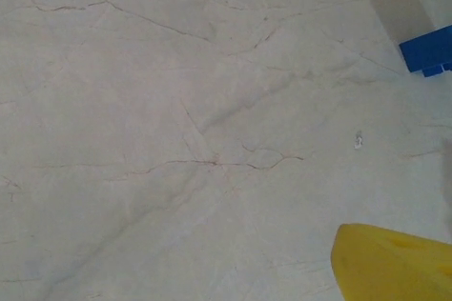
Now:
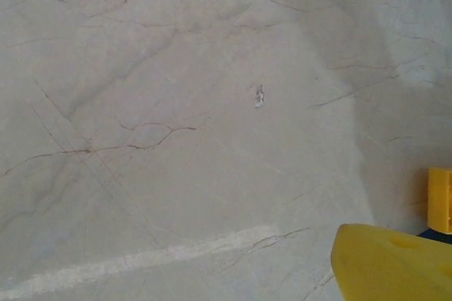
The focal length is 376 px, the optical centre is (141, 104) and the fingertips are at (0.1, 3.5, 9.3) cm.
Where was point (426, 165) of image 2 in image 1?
out of view
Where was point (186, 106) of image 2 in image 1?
[297, 138]
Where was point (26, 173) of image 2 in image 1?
[164, 174]
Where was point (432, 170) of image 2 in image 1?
out of view
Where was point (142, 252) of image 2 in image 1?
[250, 261]
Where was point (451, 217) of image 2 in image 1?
out of view
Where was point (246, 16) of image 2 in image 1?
[350, 71]
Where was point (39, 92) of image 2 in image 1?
[182, 109]
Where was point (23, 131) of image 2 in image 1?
[166, 139]
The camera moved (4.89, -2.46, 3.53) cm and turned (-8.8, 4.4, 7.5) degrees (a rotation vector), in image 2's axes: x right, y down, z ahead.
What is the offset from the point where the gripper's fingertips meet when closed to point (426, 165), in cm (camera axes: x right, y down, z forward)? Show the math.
Match in image 1: out of view, so can't triangulate
Estimated depth ≈ 21.3 cm
Right of the camera ≈ 16.4 cm
Down from the camera ≈ 3.5 cm
From the fingertips = (right, down, depth) - fingertips = (16.4, 3.5, 21.3) - (0.1, 3.5, 9.3) = (16.3, 0.0, 12.0) cm
Is that point where the fingertips would close? no
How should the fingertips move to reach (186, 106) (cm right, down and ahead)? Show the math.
Match in image 1: (297, 138)
Lens distortion: small
Without the rotation = (297, 138) rotated by (8.8, -4.4, -7.5) degrees = (264, 62)
Shift in x = 264 - 186 = 78 px
Pixels from centre = 264 - 141 = 123 px
Depth = (focal length · move right - pixels from centre · move ahead) / shift = (376 · 4.89 - 123 · 3.53) / 78 = (1838.64 - 434.19) / 78 = 1404.45 / 78 = 18.0 cm
Right of the camera = (x - centre x) · depth / focal length = (186 - 141) · 18.0 / 376 = 2.2 cm
Down from the camera = (y - centre y) · depth / focal length = (106 - 104) · 18.0 / 376 = 0.1 cm
From the fingertips = (right, down, depth) - fingertips = (2.2, 0.1, 18.0) - (0.1, 3.5, 9.3) = (2.1, -3.4, 8.7) cm
Is that point where the fingertips would close? no
